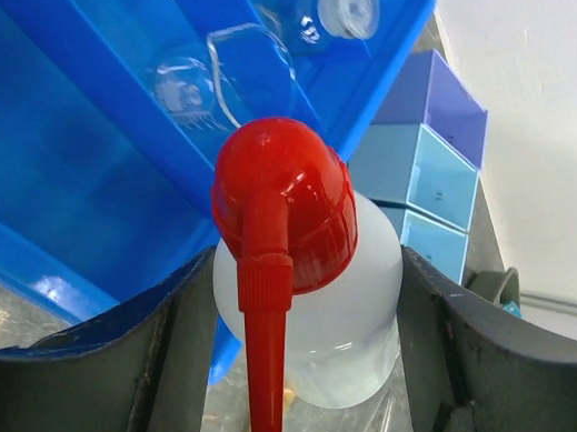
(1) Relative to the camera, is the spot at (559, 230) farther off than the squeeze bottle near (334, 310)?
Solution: Yes.
